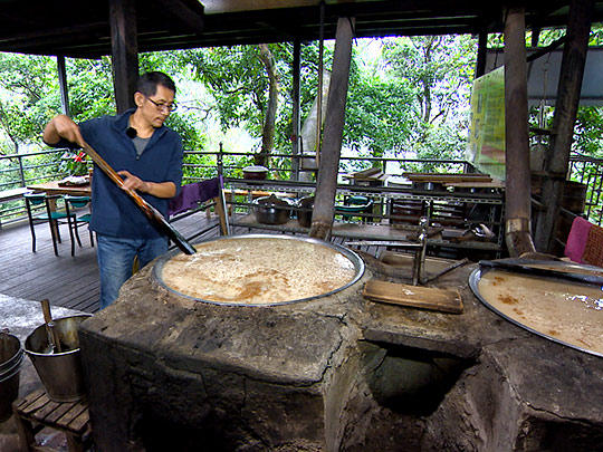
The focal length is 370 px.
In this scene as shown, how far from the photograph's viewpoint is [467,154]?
5098 millimetres

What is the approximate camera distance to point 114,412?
1618 millimetres

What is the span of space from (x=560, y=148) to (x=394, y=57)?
1145 centimetres

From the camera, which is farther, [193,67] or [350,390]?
[193,67]

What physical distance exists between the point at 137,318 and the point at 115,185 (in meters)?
1.20

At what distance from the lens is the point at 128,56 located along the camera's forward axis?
3.63m

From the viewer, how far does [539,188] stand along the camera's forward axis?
4.49 meters

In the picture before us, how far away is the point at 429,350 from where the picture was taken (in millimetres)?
1626

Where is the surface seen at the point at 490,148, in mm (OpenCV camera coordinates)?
(2021, -829, 4089)

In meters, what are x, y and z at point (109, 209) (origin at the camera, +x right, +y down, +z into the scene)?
(-1.32, -0.11, 2.42)

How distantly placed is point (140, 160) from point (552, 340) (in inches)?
97.8

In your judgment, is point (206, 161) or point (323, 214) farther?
point (206, 161)

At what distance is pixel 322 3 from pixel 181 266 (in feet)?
11.6

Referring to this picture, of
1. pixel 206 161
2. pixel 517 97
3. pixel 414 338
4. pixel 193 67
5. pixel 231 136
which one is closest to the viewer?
pixel 414 338

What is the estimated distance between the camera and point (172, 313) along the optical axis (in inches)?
65.9

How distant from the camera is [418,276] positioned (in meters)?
2.17

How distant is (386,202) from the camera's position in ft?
20.2

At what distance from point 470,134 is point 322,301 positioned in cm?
393

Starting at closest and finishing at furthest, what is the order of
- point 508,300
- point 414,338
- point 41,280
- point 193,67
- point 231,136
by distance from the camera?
1. point 414,338
2. point 508,300
3. point 41,280
4. point 193,67
5. point 231,136

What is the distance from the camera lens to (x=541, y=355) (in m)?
1.46

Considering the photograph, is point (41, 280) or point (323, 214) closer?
point (323, 214)

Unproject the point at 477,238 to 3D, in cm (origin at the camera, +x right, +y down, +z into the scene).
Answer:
(205, 15, 446)

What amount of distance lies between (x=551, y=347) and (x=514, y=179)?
1981 mm
